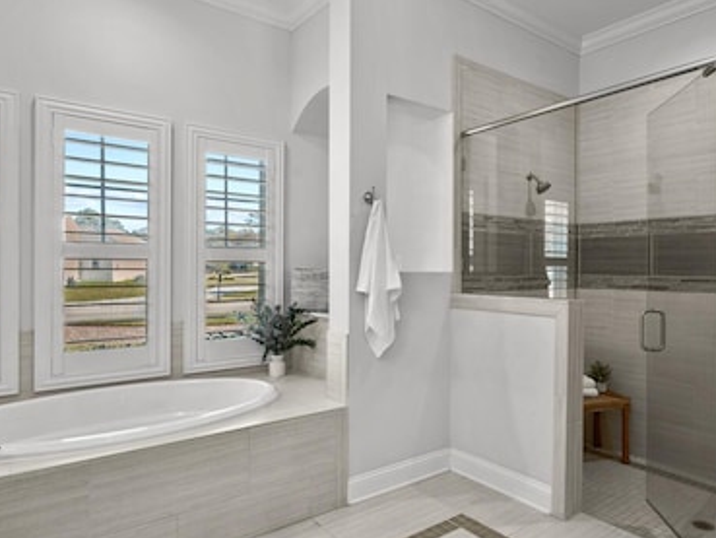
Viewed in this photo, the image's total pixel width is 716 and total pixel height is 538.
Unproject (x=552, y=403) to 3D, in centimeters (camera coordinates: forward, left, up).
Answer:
(236, -96, -66)

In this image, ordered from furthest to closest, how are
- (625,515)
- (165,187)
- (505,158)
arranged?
(165,187)
(505,158)
(625,515)

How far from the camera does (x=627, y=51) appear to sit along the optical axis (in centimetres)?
327

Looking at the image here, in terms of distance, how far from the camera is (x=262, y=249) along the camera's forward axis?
11.9 ft

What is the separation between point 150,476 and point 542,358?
70.0 inches

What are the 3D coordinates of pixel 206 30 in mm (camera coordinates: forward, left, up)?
(3437, 908, 1502)

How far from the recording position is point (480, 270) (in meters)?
2.87

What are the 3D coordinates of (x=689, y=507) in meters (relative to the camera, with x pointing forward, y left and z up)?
(2.01, -1.46, -1.05)

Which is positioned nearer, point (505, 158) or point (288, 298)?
point (505, 158)

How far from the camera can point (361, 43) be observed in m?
2.63

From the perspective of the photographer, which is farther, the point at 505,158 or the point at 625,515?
the point at 505,158

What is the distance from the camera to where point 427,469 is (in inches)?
112

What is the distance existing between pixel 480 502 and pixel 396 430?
1.86 ft

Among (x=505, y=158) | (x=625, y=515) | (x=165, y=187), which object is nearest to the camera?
(x=625, y=515)

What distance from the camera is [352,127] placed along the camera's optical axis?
2.60 meters

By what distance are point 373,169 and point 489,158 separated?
699mm

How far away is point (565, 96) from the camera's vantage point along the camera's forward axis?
11.3ft

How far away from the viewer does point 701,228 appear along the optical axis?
187cm

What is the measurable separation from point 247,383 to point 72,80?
1.91m

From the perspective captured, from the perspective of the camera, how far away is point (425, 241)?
3.02m

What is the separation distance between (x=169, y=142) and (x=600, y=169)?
2.60m

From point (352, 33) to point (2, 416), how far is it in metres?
2.49

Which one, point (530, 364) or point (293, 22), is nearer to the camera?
point (530, 364)
